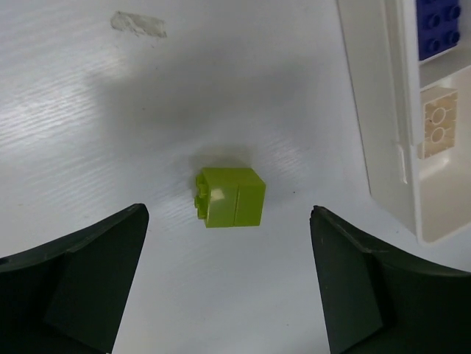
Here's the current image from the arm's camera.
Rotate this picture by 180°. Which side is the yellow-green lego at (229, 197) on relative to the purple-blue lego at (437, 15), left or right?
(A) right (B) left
A
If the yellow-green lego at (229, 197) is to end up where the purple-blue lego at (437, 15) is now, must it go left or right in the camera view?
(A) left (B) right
B
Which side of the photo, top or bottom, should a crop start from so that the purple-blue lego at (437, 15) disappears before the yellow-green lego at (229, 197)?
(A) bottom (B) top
B
